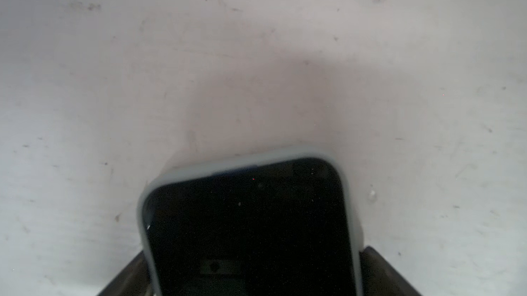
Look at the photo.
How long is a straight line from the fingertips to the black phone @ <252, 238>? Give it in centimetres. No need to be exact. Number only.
2
